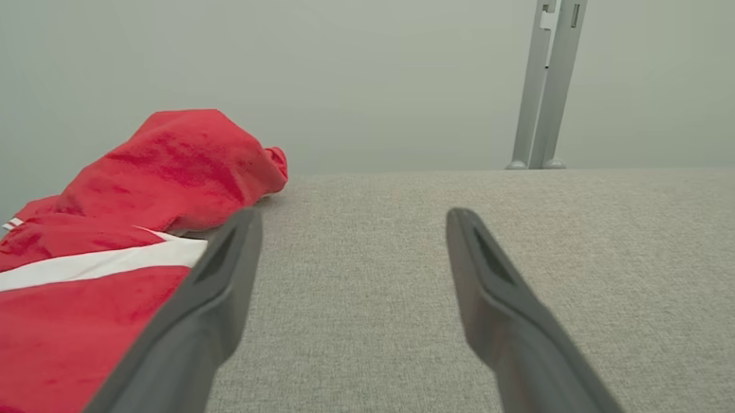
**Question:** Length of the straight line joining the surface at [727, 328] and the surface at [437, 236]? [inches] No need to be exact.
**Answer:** Approx. 7 in

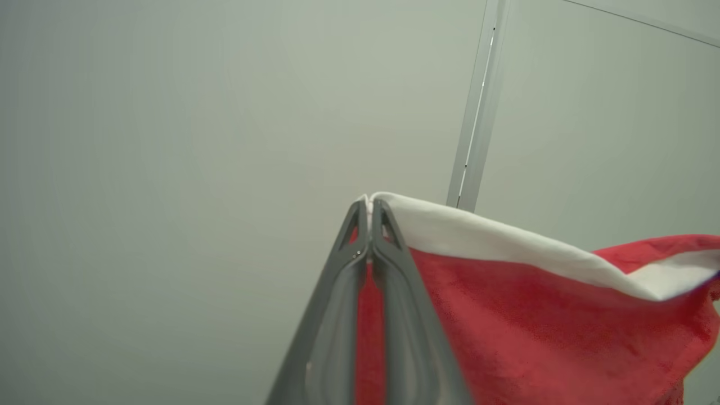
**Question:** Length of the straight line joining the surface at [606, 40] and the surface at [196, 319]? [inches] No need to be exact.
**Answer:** Approx. 41 in

